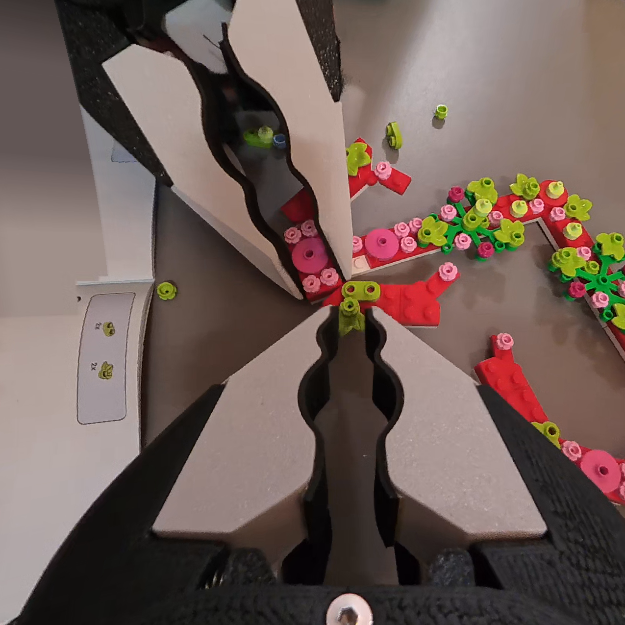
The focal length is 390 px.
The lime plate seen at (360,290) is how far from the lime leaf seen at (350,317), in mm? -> 11 millimeters
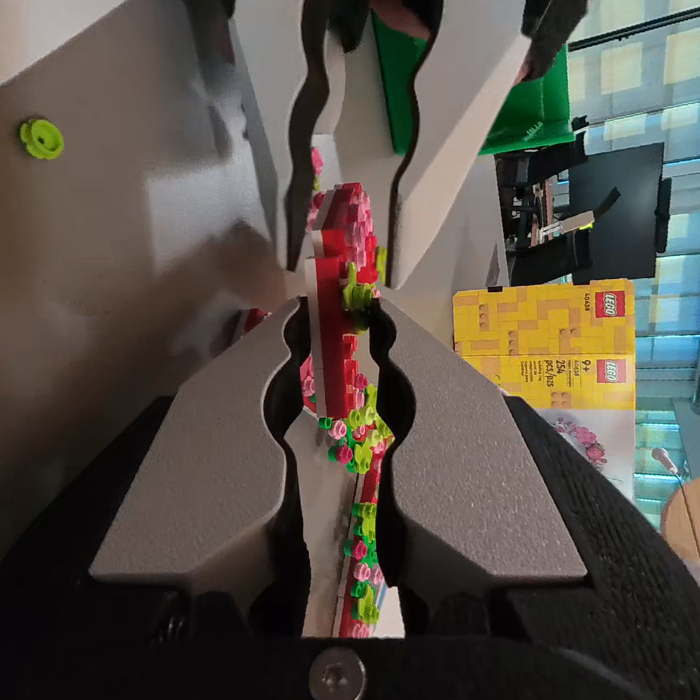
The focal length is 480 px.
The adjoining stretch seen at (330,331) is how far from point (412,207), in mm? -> 41 millimeters
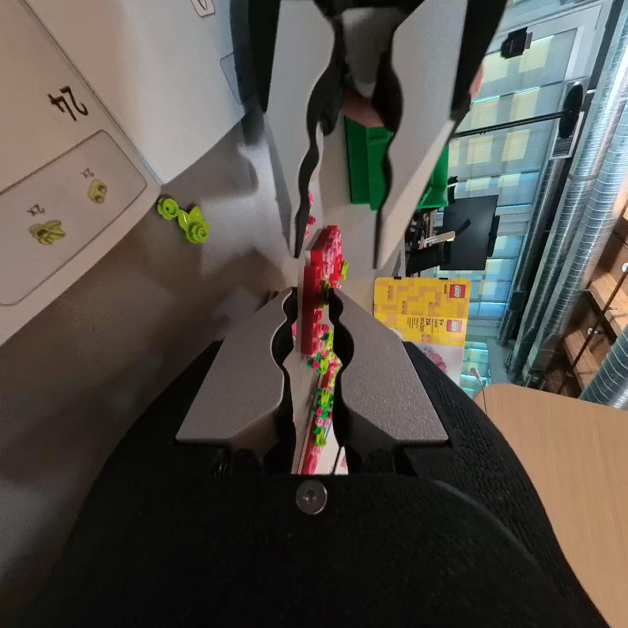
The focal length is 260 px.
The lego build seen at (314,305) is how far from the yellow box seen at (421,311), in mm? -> 329 millimeters
